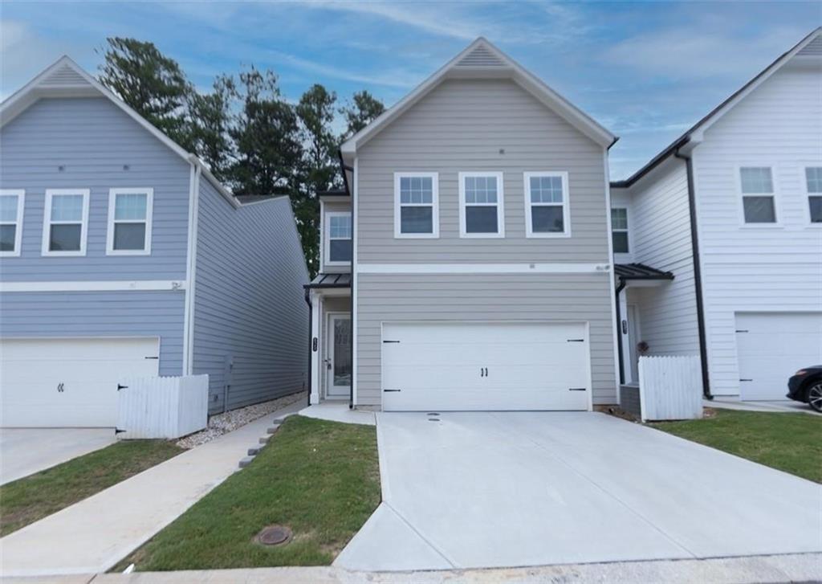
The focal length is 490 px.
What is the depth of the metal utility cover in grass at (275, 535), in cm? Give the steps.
Endpoints: (256, 535), (291, 535)
Physical span: about 30.3 cm
Apparent span = 291 - 256 = 35 px
Distance from the camera = focal length * physical span / apparent span = 490 * 30.3 / 35 = 424.2 cm
